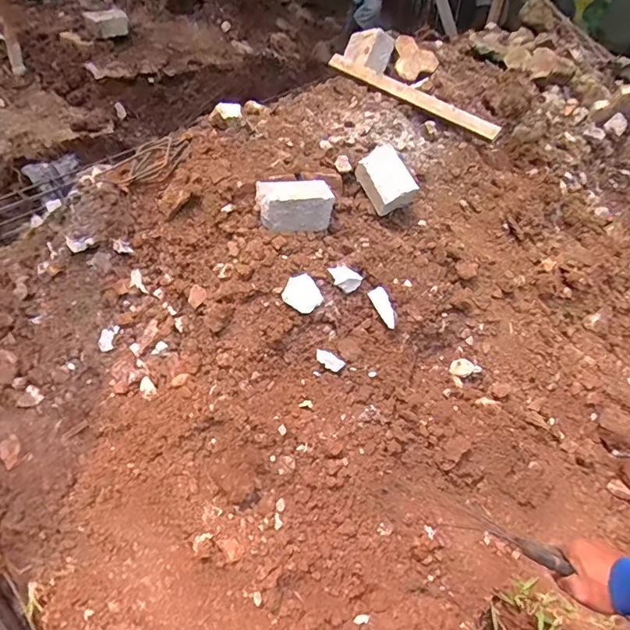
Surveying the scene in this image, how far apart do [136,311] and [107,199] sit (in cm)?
31.3

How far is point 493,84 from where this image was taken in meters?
1.61

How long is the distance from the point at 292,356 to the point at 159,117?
1.91 meters

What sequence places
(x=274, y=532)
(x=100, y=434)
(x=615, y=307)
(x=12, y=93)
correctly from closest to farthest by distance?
(x=274, y=532), (x=100, y=434), (x=615, y=307), (x=12, y=93)

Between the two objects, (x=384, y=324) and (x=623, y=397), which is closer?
(x=384, y=324)

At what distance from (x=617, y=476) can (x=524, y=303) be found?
1.726 ft

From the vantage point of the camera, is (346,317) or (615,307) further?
(615,307)

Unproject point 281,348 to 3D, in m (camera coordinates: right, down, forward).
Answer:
(-0.078, 0.078, 1.068)

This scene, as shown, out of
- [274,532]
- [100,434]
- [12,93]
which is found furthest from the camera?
[12,93]

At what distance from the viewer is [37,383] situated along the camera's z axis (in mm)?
1184

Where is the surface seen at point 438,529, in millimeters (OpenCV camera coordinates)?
(281, 486, 1034)

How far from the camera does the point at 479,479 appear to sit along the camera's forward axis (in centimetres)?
109.4

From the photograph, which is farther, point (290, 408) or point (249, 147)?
point (249, 147)

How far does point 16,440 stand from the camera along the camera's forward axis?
3.704ft

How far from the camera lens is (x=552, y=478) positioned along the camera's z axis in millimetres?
1178

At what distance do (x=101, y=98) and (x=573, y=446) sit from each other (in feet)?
8.06

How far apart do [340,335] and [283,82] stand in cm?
213.0

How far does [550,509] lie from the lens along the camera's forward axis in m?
1.13

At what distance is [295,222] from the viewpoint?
1137mm

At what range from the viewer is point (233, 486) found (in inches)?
37.84

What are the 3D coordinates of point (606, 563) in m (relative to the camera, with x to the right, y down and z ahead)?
(0.332, 0.283, 0.518)

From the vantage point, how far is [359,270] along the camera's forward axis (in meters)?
1.12

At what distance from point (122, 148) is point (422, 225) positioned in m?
1.73
